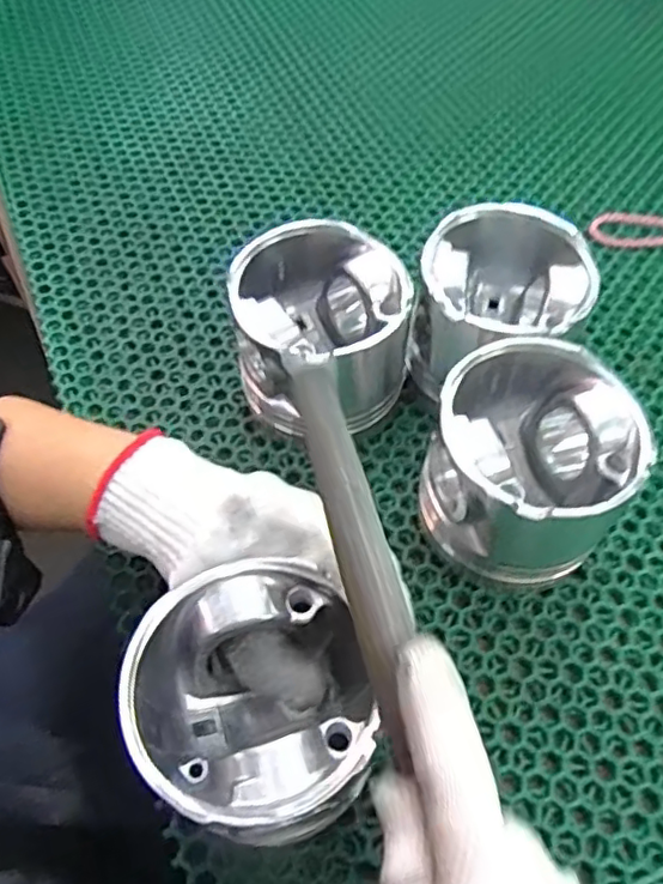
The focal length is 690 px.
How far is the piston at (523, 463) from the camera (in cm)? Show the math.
Edge pixels: (537, 337), (537, 588)
Actual size ≈ 12.5 cm
Apparent size = 588 - 337 = 251 px
Depth = focal length * actual size / apparent size = 690 * 12.5 / 251 = 34.4 cm
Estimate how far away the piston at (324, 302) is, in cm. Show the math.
Edge pixels: (298, 220), (299, 439)
Actual size ≈ 12.2 cm
Apparent size = sqrt((299 - 298)^2 + (439 - 220)^2) = 219 px
Depth = focal length * actual size / apparent size = 690 * 12.2 / 219 = 38.4 cm
